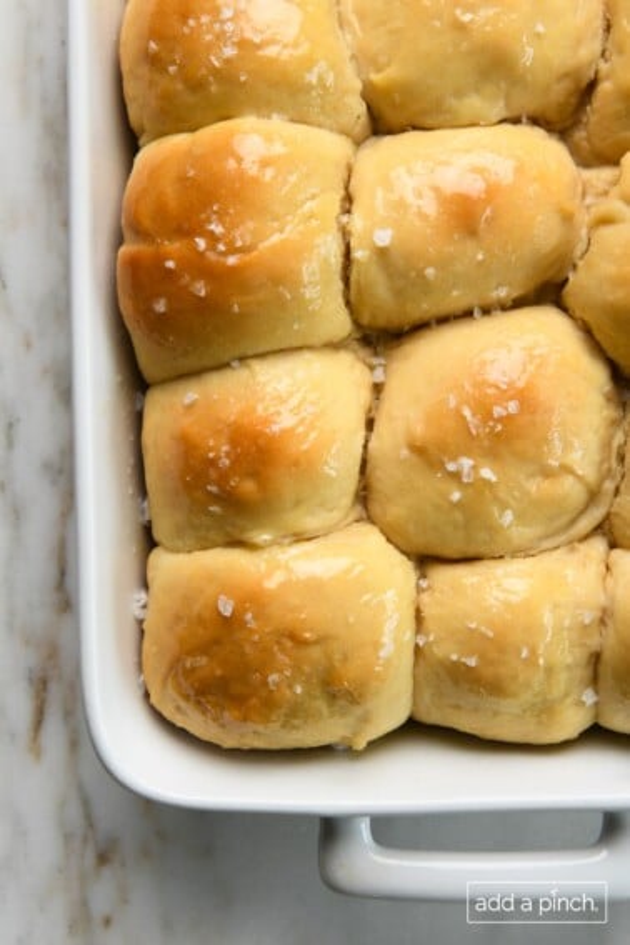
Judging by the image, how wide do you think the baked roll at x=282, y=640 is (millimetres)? approx. 68 mm
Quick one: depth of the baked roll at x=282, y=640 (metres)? approx. 0.451 m
